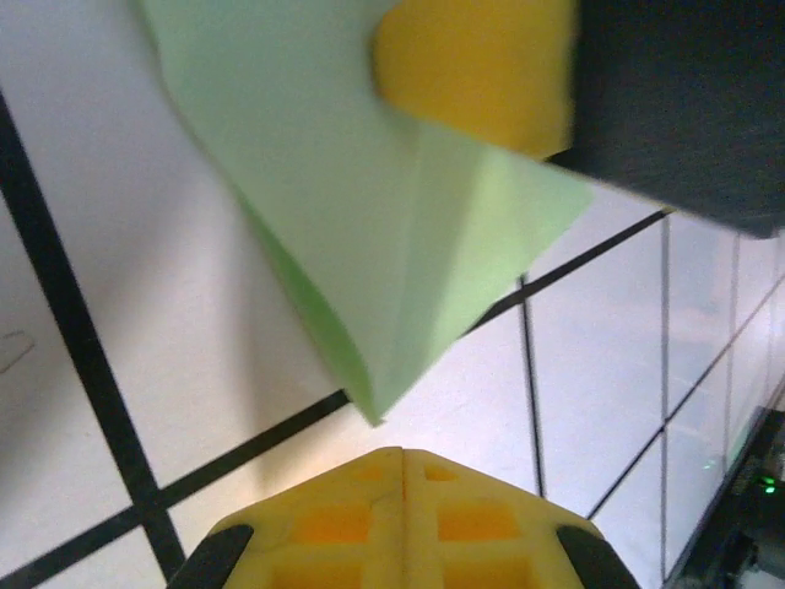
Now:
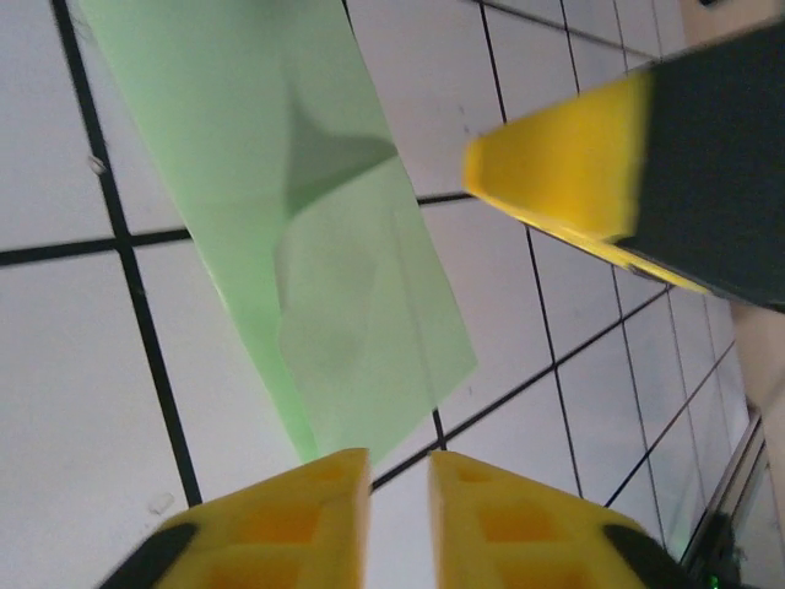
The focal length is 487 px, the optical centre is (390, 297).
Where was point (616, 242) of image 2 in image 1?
moved
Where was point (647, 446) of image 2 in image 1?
[732, 332]
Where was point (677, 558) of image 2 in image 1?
[732, 457]
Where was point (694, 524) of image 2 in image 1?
[753, 422]
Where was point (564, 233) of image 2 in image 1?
moved
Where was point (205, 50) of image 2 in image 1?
out of view
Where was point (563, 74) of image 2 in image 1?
out of view
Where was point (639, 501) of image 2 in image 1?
[715, 394]
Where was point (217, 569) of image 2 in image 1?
on the gripper
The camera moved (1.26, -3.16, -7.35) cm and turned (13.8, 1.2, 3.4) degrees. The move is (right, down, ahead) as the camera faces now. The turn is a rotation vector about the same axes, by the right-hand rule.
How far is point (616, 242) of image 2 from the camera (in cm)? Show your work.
In image 1: it moved, so can't triangulate
Depth ≈ 10.1 cm
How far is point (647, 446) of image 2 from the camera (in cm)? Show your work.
In image 1: (732, 332)
Lens distortion: small
With the camera's turn undone = (732, 332) rotated by (-13.8, -1.2, -3.4) degrees = (736, 432)
Disparity in x = 736 - 647 = 89 px
Pixels from centre = 736 - 390 = 346 px
Depth = (focal length * move right - pixels from centre * move ahead) / disparity = (487 * 1.26 - 346 * (-7.35)) / 89 = (613.62 - (-2543.1)) / 89 = 3156.72 / 89 = 35.5 cm
